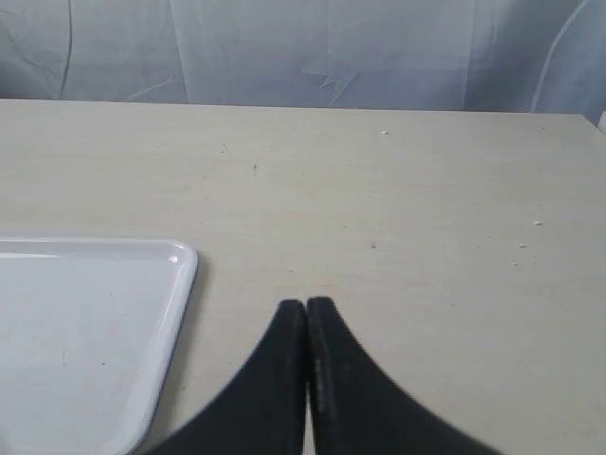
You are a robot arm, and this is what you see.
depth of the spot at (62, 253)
39.6cm
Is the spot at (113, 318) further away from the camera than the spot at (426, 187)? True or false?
False
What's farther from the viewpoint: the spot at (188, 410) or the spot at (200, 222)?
The spot at (200, 222)
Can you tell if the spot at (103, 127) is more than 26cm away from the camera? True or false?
True
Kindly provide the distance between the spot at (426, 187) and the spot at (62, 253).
34.8cm
